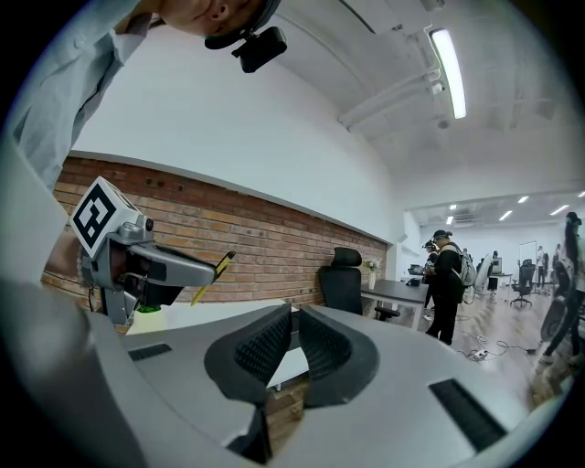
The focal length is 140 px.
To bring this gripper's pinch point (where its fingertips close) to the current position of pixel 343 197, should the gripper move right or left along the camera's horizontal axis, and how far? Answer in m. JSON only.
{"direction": "right", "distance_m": 0.501}

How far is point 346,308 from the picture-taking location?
3.875ft

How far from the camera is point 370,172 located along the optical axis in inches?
76.23

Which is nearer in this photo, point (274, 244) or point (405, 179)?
point (274, 244)

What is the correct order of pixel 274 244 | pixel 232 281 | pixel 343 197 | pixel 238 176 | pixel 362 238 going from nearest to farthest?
pixel 238 176
pixel 232 281
pixel 274 244
pixel 343 197
pixel 362 238

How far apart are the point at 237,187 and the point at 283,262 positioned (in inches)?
24.55

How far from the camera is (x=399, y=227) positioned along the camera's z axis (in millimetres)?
2412

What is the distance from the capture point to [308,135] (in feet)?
3.660

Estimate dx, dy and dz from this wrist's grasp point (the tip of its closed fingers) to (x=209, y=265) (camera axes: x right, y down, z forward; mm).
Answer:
(-108, -13, 59)

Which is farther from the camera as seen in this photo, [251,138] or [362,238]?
[362,238]

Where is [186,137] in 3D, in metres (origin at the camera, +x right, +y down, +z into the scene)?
(-0.597, -0.543, 0.548)

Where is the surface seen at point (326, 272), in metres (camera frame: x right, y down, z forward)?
(0.292, 0.343, 1.243)

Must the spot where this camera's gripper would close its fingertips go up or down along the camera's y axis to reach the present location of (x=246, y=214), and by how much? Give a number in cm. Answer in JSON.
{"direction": "up", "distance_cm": 19.8}

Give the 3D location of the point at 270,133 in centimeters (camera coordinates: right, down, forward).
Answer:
(-18.5, -75.1, 87.3)

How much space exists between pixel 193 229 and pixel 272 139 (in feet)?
2.683

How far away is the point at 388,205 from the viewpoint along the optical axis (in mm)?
2340

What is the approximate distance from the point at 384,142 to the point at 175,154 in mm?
3069

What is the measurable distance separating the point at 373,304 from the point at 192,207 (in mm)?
2752

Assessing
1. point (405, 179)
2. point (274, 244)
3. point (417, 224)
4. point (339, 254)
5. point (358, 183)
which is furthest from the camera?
point (417, 224)

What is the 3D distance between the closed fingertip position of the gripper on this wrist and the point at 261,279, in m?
0.886

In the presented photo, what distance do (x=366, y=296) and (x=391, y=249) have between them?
1612 millimetres

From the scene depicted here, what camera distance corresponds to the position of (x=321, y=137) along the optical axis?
1228mm

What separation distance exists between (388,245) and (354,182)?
174.3 centimetres

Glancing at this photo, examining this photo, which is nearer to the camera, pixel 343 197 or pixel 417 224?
pixel 343 197

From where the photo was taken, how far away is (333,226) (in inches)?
56.29

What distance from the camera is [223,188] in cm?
80.4

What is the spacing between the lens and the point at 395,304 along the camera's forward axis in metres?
2.299
